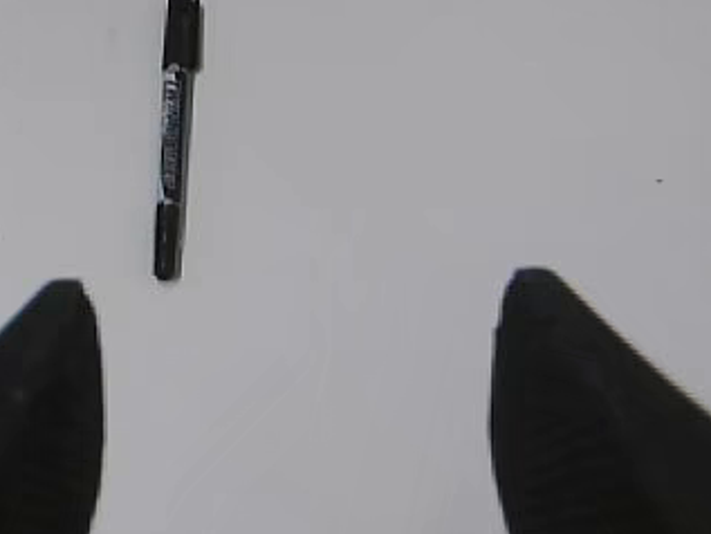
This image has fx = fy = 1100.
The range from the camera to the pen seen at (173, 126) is 403 mm.
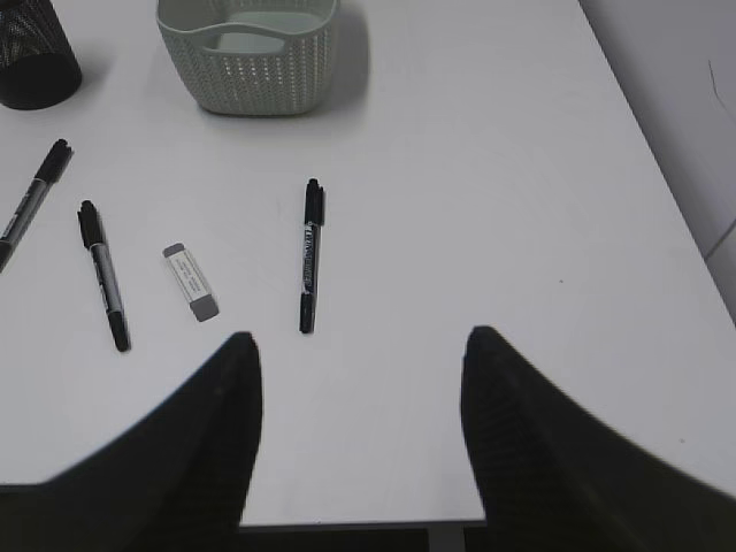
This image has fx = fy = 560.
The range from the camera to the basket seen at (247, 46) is 465 mm.
